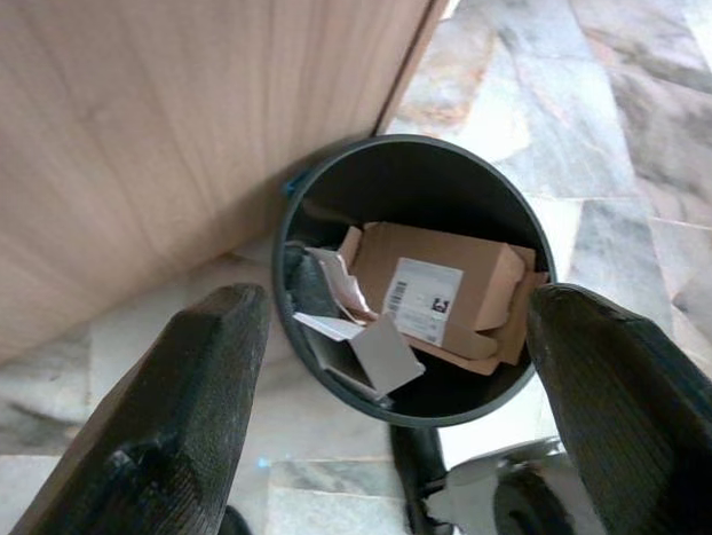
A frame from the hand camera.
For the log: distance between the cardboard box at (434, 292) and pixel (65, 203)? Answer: approximately 37.6 centimetres
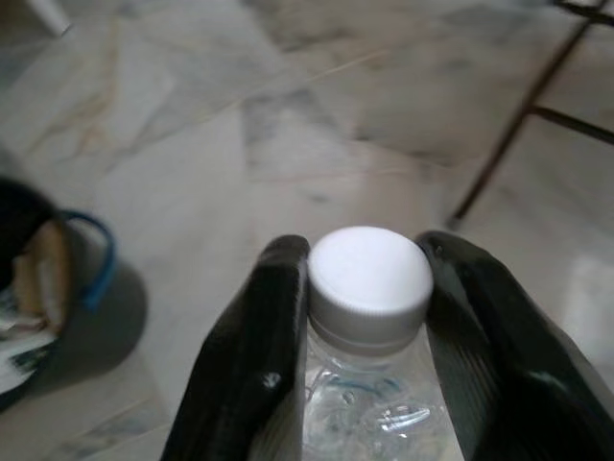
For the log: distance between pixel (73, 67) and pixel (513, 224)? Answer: approximately 101.7 centimetres
